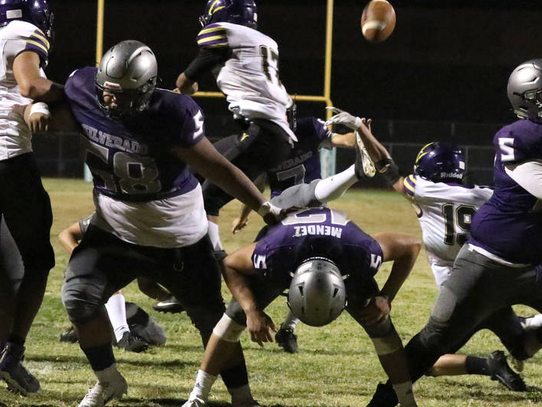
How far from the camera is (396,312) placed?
60.1 feet

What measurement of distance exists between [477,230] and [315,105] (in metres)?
39.6

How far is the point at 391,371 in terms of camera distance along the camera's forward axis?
10469mm

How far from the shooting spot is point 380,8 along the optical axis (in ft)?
54.0

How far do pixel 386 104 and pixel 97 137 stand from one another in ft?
137

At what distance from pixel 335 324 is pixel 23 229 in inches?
243

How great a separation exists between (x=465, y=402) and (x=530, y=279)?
178 cm

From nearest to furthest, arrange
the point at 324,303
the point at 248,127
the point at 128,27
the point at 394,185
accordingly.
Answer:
the point at 324,303
the point at 394,185
the point at 248,127
the point at 128,27

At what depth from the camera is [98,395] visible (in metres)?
10.7

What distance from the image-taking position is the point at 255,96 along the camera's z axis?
15.4 metres

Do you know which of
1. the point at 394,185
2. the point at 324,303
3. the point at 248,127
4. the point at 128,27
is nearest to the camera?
the point at 324,303

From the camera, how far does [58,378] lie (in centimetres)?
1239

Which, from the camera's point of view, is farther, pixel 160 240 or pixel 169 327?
pixel 169 327

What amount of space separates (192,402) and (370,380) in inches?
105

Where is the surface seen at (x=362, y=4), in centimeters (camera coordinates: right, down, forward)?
(198, -429, 4880)

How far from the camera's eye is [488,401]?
1199 centimetres

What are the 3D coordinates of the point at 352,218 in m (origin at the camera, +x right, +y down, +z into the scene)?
(1.15, 0.22, 31.92)

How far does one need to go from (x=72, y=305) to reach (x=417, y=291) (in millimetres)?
10913

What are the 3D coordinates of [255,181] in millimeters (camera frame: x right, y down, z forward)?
(-106, -154, 15733)

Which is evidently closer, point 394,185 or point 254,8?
point 394,185

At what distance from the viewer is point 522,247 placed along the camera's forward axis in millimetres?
10204

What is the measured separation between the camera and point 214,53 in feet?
49.4

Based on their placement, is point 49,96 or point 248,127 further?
point 248,127
